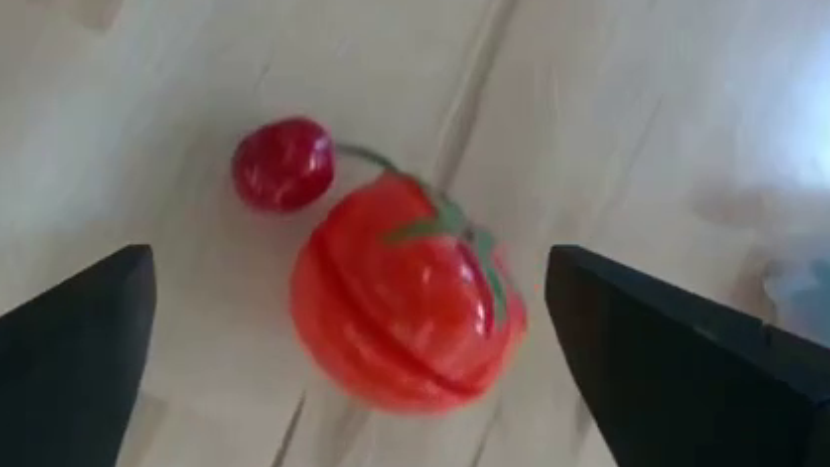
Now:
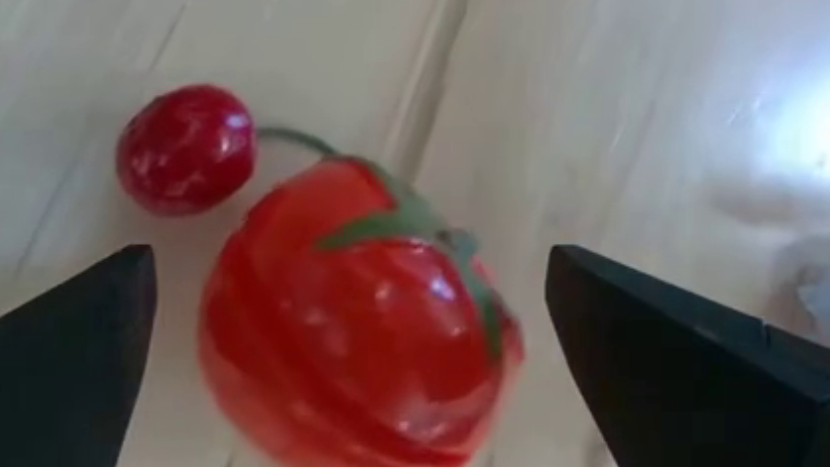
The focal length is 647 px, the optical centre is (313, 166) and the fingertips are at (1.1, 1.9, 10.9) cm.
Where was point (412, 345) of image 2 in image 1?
[445, 312]
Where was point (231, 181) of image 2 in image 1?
[316, 190]
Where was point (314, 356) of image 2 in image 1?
[375, 316]
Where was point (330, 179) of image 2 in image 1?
[389, 192]
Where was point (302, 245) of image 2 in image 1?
[367, 239]
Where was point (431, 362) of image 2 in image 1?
[459, 325]
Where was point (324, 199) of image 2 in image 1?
[383, 207]
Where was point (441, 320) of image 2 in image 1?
[467, 296]
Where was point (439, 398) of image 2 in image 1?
[463, 350]
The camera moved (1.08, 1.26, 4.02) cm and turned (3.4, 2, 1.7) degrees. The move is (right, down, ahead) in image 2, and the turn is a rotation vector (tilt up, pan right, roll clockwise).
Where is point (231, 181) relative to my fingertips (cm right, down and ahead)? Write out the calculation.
Same point in image 1: (316, 190)
Lens distortion: small
Corrected for the turn = (316, 190) rotated by (-3.4, -2, -1.7) degrees = (295, 229)
Disparity in x = 295 - 231 = 64 px
Pixels from centre = 295 - 313 = -18 px
Depth = (focal length * move right - pixels from centre * move ahead) / disparity = (647 * 1.08 - (-18) * 4.02) / 64 = (698.76 - (-72.36)) / 64 = 771.12 / 64 = 12.0 cm
Right of the camera = (x - centre x) * depth / focal length = (231 - 313) * 12.0 / 647 = -1.5 cm
Down from the camera = (y - centre y) * depth / focal length = (181 - 166) * 12.0 / 647 = 0.3 cm
From the fingertips = (right, down, depth) - fingertips = (-1.5, 0.3, 12.0) - (1.1, 1.9, 10.9) = (-2.6, -1.6, 1.1) cm
Between the fingers? no
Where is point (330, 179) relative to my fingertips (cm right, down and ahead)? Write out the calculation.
Same point in image 1: (389, 192)
Lens distortion: small
Corrected for the turn = (389, 192) rotated by (-3.4, -2, -1.7) degrees = (368, 228)
Disparity in y = 228 - 179 = 49 px
Pixels from centre = 228 - 166 = 62 px
Depth = (focal length * move down - pixels from centre * move ahead) / disparity = (647 * 1.26 - 62 * 4.02) / 49 = (815.22 - 249.24) / 49 = 565.98 / 49 = 11.6 cm
Right of the camera = (x - centre x) * depth / focal length = (330 - 313) * 11.6 / 647 = 0.3 cm
Down from the camera = (y - centre y) * depth / focal length = (179 - 166) * 11.6 / 647 = 0.2 cm
From the fingertips = (right, down, depth) - fingertips = (0.3, 0.2, 11.6) - (1.1, 1.9, 10.9) = (-0.8, -1.7, 0.7) cm
Between the fingers? maybe
